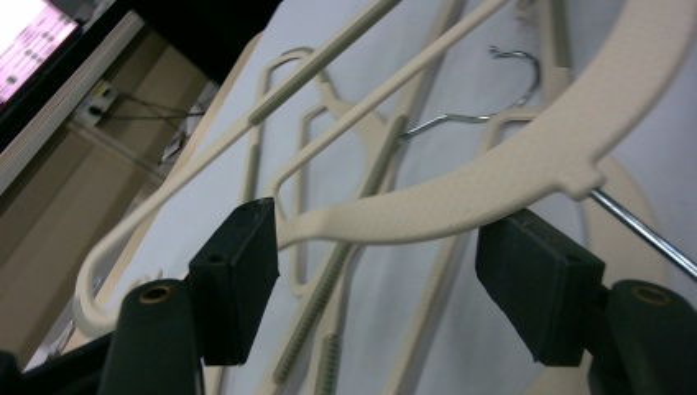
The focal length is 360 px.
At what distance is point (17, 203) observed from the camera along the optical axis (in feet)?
3.987

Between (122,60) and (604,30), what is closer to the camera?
(604,30)

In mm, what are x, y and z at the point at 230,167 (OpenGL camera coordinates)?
(-105, 28, -319)

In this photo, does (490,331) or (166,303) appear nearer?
(166,303)

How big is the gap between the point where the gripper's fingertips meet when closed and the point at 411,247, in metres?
0.058

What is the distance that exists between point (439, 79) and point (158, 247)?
27.2 cm

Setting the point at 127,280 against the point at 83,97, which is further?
the point at 83,97

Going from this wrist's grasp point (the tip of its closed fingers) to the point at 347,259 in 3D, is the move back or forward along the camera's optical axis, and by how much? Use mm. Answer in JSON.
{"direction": "forward", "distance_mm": 66}

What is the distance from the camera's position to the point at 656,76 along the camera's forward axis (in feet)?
0.216

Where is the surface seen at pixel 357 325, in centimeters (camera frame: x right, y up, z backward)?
(0.4, -5.7, -16.0)

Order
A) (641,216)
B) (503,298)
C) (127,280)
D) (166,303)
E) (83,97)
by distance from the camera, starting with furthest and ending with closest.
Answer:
(83,97) > (127,280) > (641,216) > (503,298) > (166,303)

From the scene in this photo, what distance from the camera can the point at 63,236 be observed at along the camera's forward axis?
1.308 m

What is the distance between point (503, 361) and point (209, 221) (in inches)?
9.39

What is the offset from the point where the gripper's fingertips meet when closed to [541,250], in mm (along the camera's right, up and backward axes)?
(29, -3, 42)

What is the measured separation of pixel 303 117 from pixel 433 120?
0.119 m

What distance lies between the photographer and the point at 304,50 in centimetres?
35.3

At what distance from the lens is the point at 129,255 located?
0.399 meters

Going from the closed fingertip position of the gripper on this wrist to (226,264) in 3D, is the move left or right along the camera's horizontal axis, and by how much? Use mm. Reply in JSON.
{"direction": "left", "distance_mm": 34}

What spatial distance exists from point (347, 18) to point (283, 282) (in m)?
0.263

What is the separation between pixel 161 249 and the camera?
12.26 inches

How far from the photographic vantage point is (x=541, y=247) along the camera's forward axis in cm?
7.2

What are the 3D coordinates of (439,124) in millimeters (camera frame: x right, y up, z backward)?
(50, 41, -198)

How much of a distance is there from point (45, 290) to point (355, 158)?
5.061ft

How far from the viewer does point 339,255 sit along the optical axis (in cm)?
18.0

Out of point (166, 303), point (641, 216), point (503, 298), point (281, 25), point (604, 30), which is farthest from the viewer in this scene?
point (281, 25)

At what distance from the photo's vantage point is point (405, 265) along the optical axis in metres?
0.162

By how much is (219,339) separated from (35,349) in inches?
64.84
